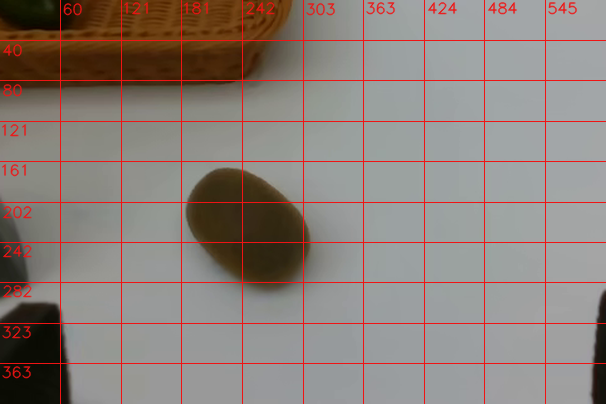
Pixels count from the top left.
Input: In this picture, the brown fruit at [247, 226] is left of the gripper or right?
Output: The answer is left.
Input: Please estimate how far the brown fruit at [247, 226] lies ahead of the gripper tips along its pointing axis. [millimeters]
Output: Around 276 mm to go.
